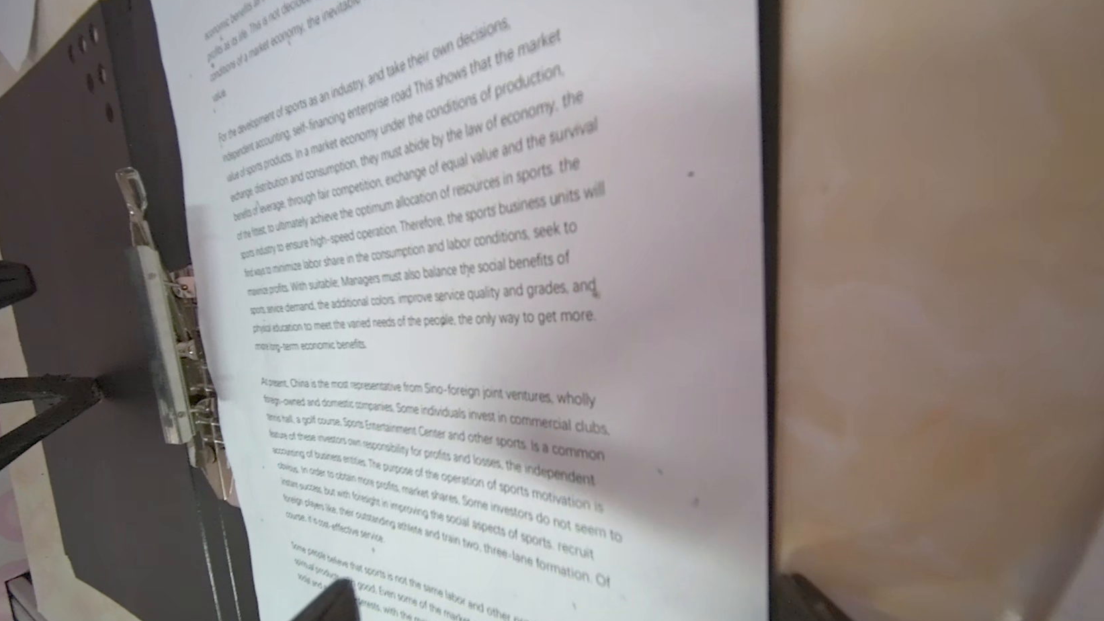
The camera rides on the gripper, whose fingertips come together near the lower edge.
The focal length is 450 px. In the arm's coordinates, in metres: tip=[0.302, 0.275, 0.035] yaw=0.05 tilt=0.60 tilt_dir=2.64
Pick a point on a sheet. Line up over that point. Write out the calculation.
Sheet: at (470, 121)
Spot straight below the gripper: (604, 545)
Offset right in the picture ≈ -0.036 m
Offset up in the picture ≈ 0.098 m
Picture right, in the arm's axes = (cos(yaw), sin(yaw)) = (cos(0.05), sin(0.05)) = (0.999, 0.050)
Picture up, in the arm's axes = (-sin(yaw), cos(yaw)) = (-0.050, 0.999)
Move = offset right × picture right + offset up × picture up = -0.036 × (0.999, 0.050) + 0.098 × (-0.050, 0.999) = (-0.041, 0.096) m
Goal = tip + move = (0.302, 0.275) + (-0.041, 0.096) = (0.261, 0.371) m
Distance to move = √((-0.041)² + 0.096²) = 0.104 m
Lined up before the move (within 0.02 m)? 0.104 ≥ 0.02, so no
